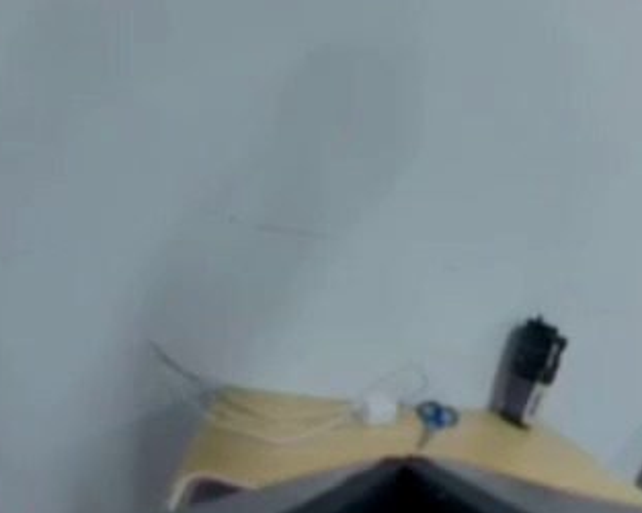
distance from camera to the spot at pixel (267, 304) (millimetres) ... 449
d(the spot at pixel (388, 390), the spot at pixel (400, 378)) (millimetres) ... 29
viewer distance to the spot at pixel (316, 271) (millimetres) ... 451
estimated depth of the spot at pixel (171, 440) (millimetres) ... 444
